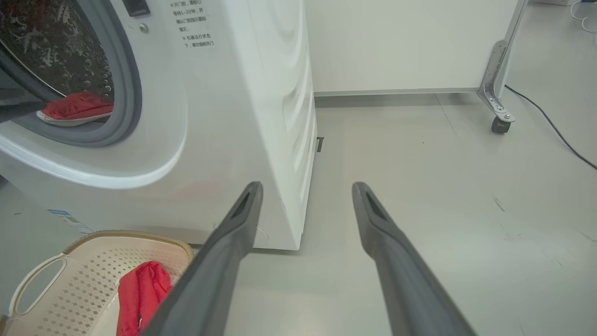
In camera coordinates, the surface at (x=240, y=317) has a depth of 408 millimeters.
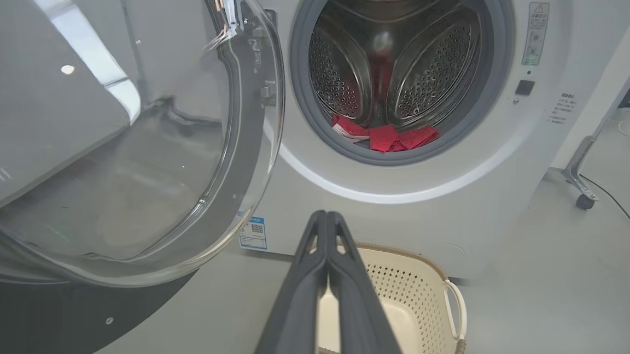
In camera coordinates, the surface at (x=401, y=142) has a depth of 480 millimeters.
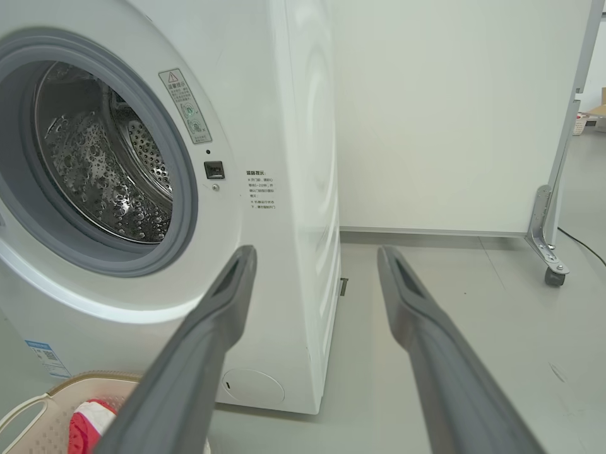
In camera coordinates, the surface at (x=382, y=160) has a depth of 876 millimeters.
